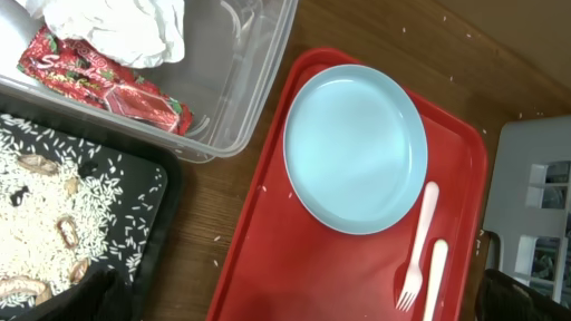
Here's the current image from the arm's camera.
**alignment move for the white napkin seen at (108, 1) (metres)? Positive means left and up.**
(0.153, 0.060)

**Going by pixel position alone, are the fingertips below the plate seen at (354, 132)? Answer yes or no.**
yes

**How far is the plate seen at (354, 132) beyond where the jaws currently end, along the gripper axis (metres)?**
0.311

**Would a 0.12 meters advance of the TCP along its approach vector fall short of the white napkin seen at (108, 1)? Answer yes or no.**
yes

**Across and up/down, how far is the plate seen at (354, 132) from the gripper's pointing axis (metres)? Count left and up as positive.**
(-0.056, -0.079)

